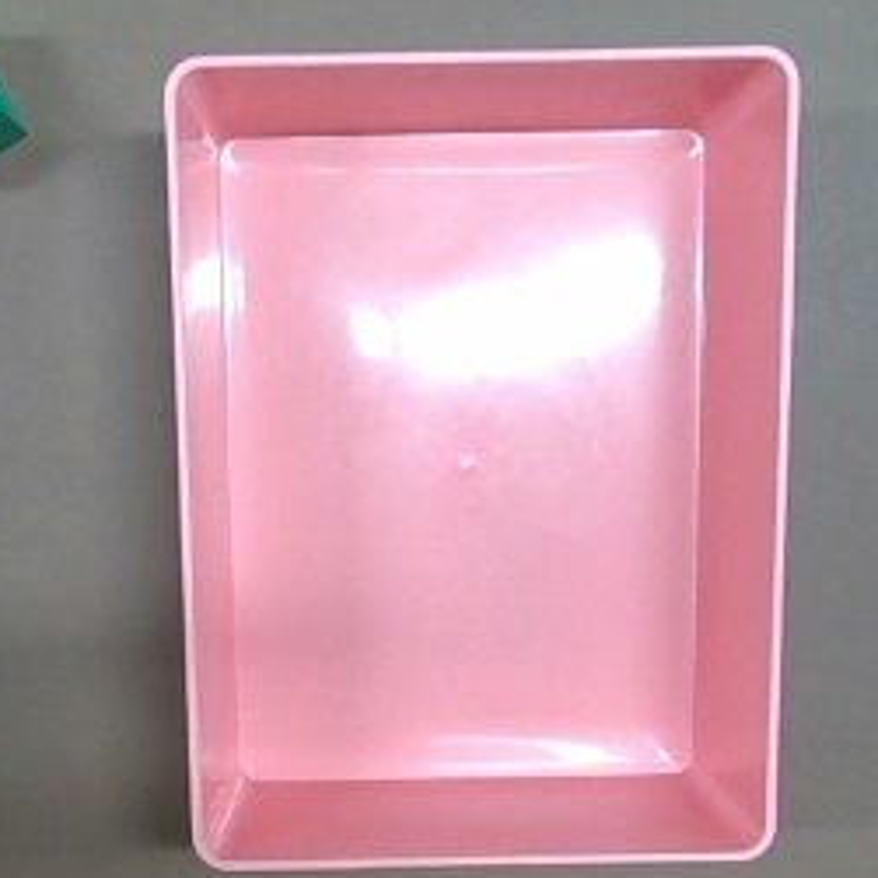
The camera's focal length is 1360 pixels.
To fit around the pink tray @ <480, 285>, the fingers should spread 25 cm.
In camera coordinates, the pink tray @ <480, 285> has a depth of 62 cm.
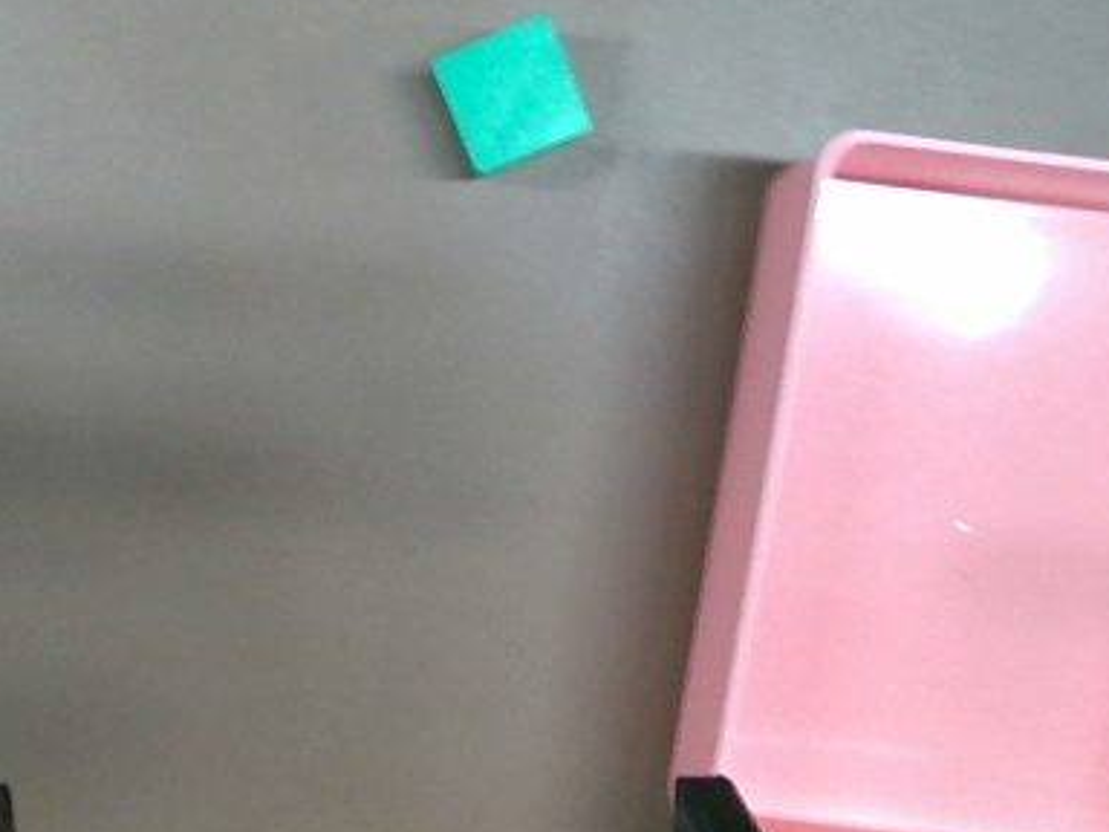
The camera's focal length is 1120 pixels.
To fit around the green cube @ <506, 82>, the fingers should spread 5 cm.
In camera coordinates, the green cube @ <506, 82> has a depth of 43 cm.
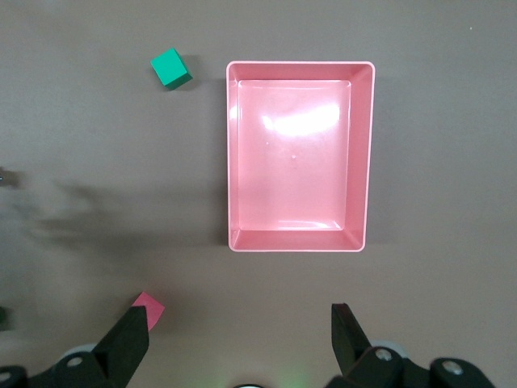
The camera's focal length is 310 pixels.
In camera coordinates, the pink tray @ <300, 115> has a depth of 61 cm.
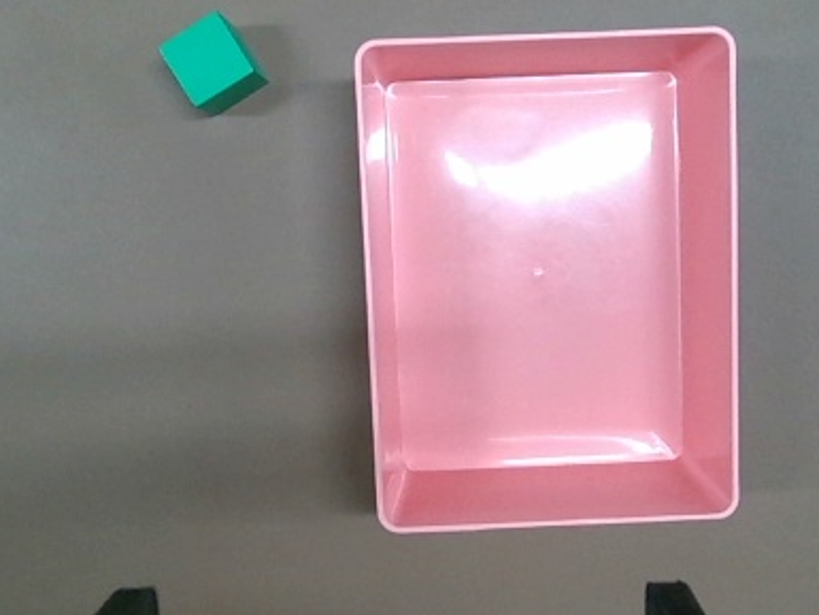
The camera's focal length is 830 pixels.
In camera coordinates, the pink tray @ <549, 175> has a depth of 62 cm.
